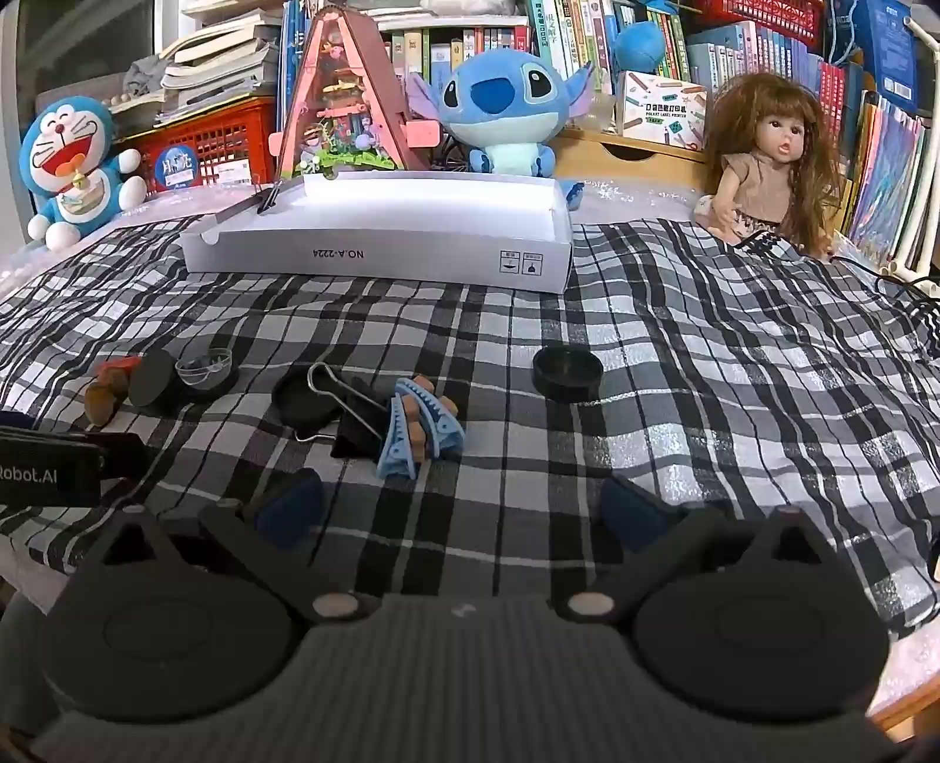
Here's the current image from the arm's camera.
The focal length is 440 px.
<question>Set the gripper width for the black lid: how wide is it? Report lengths in meters.</question>
<answer>0.034</answer>
<question>Compute the depth of the doll in camera coordinates. Report lengths in meters.</question>
<answer>0.377</answer>
<question>Compare the depth of the black binder clip seen at (351, 415) and the black lid; which is closer to the camera?</question>
<answer>black binder clip</answer>
<question>Distance of the blue hair clip seen at (419, 431) from the lens? Report lengths in meters.</question>
<answer>0.164</answer>
